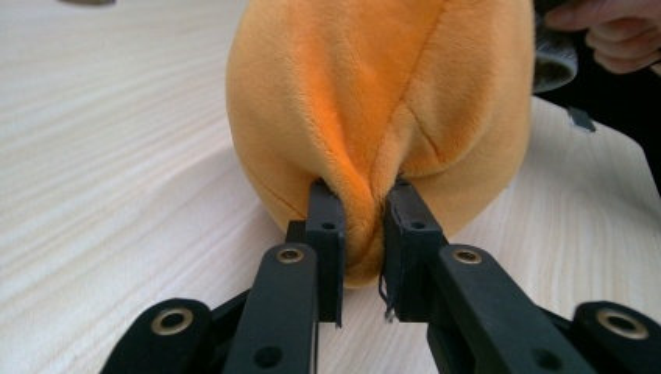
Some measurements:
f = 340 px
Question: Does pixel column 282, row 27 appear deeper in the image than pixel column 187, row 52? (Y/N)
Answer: N

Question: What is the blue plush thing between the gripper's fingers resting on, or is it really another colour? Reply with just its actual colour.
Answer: Orange

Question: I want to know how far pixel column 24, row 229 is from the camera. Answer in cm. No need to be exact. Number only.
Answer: 13

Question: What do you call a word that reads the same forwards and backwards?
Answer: A palindrome

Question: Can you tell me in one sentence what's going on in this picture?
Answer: A black two-fingered gripper is pinching a soft orange plush object on a light wood-grain table, with a person's hand visible at the upper right.

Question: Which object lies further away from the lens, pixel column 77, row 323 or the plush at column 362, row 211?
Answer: pixel column 77, row 323

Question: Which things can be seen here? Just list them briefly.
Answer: Orange plush object, black gripper, light wood-grain table, part of a hand

